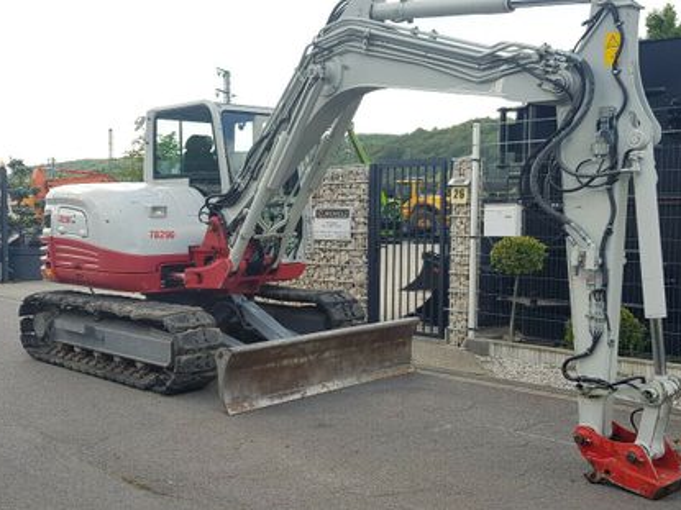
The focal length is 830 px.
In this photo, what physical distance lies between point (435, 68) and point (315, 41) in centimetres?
137

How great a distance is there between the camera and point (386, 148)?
4521 cm

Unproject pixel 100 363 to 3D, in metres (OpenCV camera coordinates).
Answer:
(-2.45, 1.11, 8.45)

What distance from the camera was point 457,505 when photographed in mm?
4864

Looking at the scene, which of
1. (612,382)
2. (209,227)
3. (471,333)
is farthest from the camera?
(471,333)

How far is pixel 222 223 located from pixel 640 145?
4.24 meters

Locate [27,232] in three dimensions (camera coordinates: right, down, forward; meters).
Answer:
(-7.52, -0.55, 19.81)

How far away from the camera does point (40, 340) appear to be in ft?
30.8

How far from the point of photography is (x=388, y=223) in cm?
1114

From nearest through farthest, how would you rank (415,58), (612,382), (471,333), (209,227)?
(612,382)
(415,58)
(209,227)
(471,333)

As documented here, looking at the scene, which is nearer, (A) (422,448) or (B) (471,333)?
(A) (422,448)

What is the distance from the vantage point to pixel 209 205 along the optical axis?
8.23 meters

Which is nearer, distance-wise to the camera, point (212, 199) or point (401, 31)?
point (401, 31)

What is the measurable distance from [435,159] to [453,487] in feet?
19.3

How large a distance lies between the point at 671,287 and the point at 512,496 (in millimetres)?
4447

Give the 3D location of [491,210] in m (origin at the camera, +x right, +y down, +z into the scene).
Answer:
(1.71, -0.50, 9.53)

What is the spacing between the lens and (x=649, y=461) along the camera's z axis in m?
5.02

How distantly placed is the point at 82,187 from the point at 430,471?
16.8 feet

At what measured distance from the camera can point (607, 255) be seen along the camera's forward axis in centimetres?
525

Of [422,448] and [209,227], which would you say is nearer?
[422,448]

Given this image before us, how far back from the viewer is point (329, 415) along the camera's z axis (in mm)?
6851

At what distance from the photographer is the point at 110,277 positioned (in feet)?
27.1

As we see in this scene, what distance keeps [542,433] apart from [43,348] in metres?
5.64
